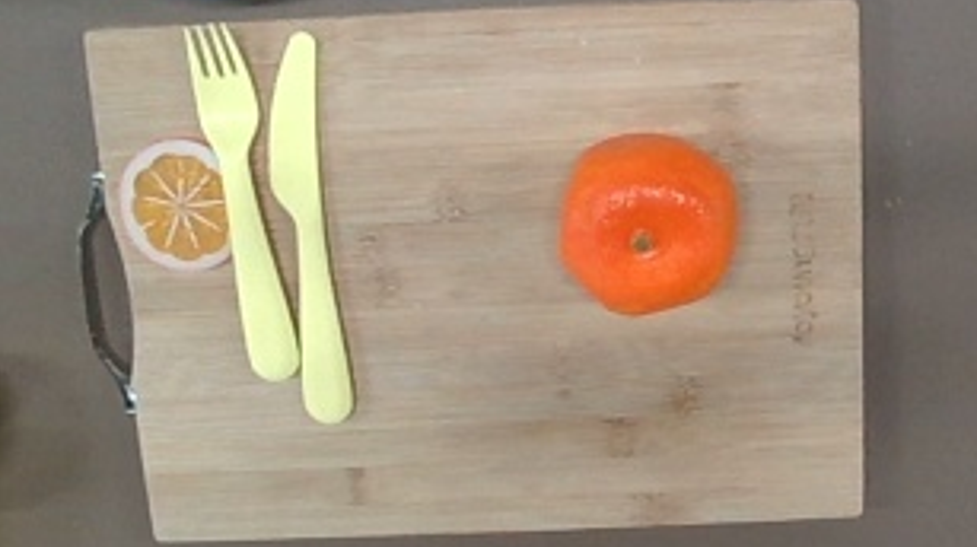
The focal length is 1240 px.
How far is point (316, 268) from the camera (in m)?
0.539
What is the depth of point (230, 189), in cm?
52.7
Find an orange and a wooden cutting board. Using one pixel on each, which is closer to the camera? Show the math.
Orange: pixel (647, 211), depth ≈ 47.9 cm
Wooden cutting board: pixel (520, 408), depth ≈ 55.7 cm
Compare the depths: 47.9 < 55.7
Answer: orange
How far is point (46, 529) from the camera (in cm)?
58.0
